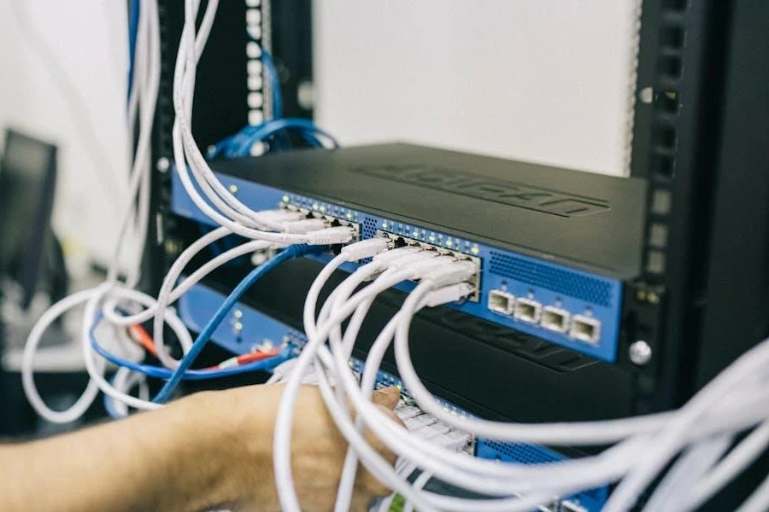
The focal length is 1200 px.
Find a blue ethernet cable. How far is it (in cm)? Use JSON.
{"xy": [187, 373], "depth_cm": 99.7}
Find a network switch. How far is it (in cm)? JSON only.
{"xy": [476, 226], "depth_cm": 88.0}
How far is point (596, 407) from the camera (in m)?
0.85
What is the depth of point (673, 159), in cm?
73.4
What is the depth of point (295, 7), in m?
1.42
